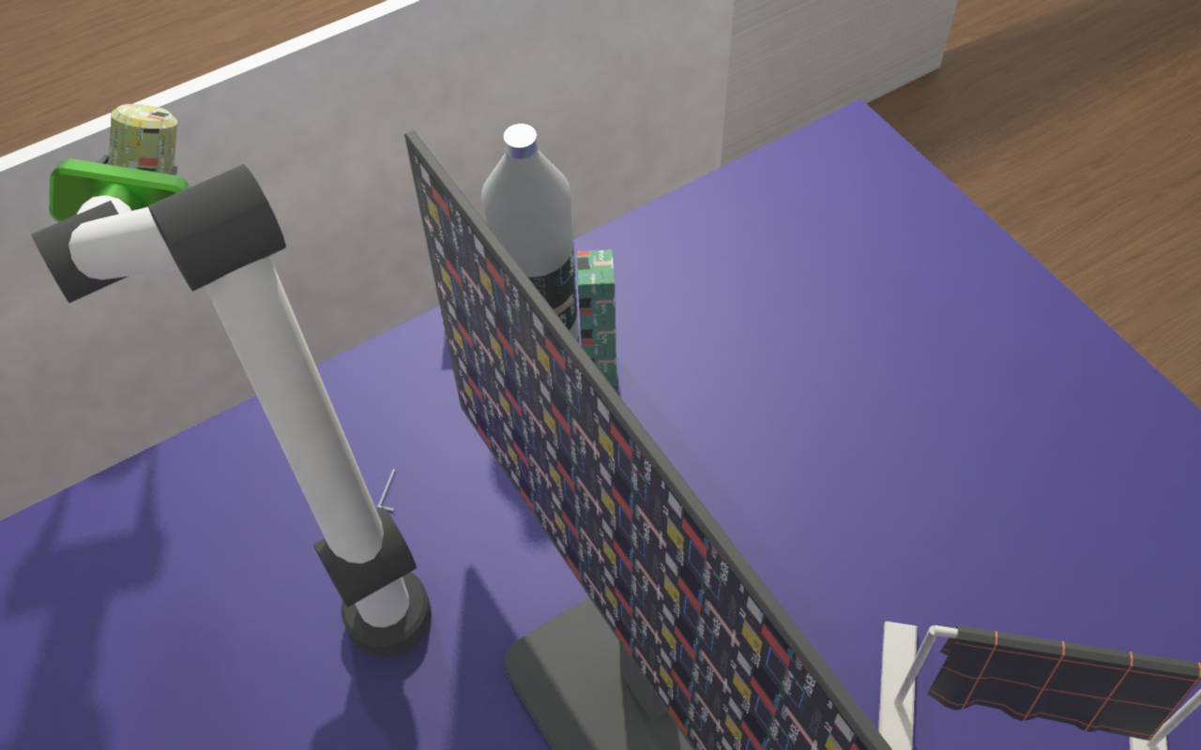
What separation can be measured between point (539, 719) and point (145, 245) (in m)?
0.559

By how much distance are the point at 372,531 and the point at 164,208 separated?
14.19 inches

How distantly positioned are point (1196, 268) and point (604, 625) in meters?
1.870

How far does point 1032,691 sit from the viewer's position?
1.054 metres

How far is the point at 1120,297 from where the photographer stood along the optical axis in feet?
8.242

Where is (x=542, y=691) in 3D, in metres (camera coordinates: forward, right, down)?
(1.172, -0.054, 0.298)

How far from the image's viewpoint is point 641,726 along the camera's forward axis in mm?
1151

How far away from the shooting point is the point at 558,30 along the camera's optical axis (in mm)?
1659

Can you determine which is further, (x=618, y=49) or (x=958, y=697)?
(x=618, y=49)

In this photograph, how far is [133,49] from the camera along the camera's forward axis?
9.844 feet

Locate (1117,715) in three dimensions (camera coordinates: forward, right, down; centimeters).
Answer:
(106.0, 43.9, 29.0)

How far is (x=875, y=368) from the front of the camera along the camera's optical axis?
138.5cm

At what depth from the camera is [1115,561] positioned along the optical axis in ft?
4.089

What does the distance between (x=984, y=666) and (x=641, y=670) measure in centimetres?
28.5

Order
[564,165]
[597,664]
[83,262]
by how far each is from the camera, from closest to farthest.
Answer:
[83,262] < [597,664] < [564,165]

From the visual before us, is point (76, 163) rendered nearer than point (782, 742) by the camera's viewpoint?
No

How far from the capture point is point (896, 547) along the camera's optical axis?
1260mm
